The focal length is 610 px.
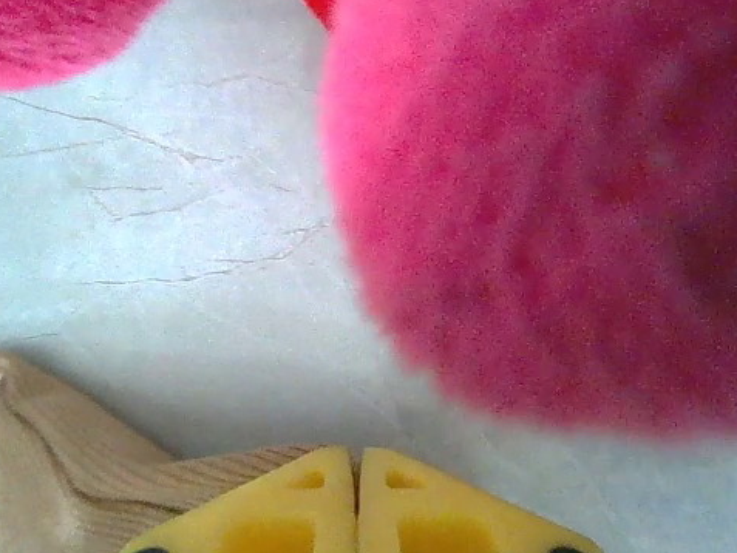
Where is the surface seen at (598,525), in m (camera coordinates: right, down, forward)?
(0.038, 0.041, 0.102)

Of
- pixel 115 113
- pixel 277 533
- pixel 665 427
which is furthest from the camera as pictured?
pixel 115 113

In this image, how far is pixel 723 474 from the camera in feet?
0.31

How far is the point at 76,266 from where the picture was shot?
12.5cm

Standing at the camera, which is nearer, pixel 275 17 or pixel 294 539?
pixel 294 539

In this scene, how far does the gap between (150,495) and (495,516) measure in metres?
0.08

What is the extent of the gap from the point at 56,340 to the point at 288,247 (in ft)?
0.20

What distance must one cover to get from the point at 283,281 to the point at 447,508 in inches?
2.08

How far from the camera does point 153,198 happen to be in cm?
11.6

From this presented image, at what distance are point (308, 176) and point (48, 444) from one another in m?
0.08

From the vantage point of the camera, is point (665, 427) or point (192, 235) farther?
point (192, 235)

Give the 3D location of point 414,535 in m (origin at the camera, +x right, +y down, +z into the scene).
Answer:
(0.005, 0.030, 0.072)

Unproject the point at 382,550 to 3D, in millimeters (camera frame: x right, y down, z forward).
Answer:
(1, 28, 64)

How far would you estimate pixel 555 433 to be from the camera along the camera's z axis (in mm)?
101

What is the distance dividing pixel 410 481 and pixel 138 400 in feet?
0.23

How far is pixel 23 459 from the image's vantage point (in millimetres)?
133

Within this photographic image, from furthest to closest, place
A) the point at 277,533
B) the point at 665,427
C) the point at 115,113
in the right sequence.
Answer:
the point at 115,113 > the point at 665,427 > the point at 277,533

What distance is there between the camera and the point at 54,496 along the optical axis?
0.13 metres

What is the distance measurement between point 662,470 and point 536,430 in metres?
0.02

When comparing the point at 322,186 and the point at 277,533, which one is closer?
the point at 277,533

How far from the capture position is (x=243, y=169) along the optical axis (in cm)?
10.9

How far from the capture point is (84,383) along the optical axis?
0.13 m

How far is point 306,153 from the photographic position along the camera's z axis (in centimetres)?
10.4
